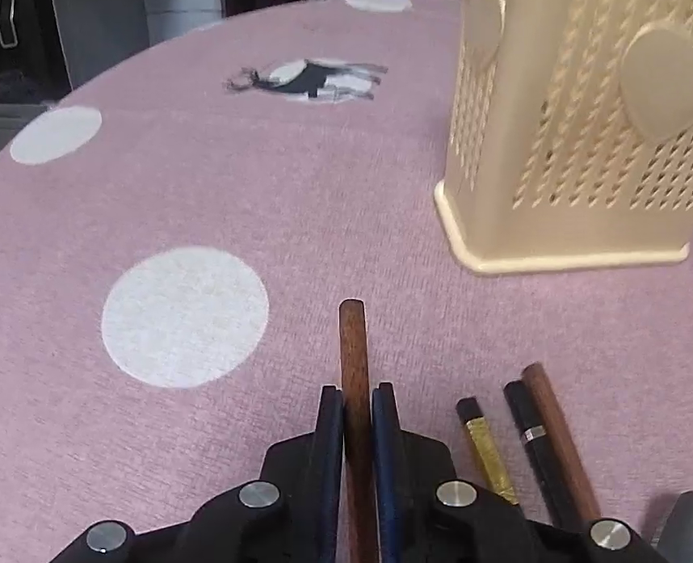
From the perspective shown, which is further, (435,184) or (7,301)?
(435,184)

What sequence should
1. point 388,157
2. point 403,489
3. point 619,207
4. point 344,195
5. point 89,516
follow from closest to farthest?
1. point 403,489
2. point 89,516
3. point 619,207
4. point 344,195
5. point 388,157

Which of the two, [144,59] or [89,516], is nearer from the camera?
[89,516]

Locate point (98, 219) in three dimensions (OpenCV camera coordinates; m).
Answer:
(-0.125, -0.031, 0.226)

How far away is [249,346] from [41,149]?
0.21m

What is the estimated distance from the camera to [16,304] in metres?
0.19

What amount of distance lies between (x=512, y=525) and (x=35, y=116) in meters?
0.85

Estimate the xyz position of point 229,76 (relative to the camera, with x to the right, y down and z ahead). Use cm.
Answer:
(-8.4, -14.6, 32.7)

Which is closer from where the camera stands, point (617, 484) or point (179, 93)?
point (617, 484)

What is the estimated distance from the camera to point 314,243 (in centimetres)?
21.6

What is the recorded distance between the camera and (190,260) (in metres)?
0.21

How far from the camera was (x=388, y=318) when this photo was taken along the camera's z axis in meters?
0.19

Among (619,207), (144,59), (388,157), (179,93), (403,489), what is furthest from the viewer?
(144,59)

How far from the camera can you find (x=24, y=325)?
0.596 feet

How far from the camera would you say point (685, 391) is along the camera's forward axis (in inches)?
6.48

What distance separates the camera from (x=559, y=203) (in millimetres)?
181

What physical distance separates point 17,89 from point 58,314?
732 millimetres

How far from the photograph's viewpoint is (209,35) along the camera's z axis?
384 mm

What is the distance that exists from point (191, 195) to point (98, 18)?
2.174 feet

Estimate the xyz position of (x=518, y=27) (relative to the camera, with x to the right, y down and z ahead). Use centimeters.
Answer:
(5.1, -7.5, 12.6)

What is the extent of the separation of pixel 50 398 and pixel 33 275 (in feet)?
0.23

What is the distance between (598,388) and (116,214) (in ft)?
0.76

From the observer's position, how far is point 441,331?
0.19 metres
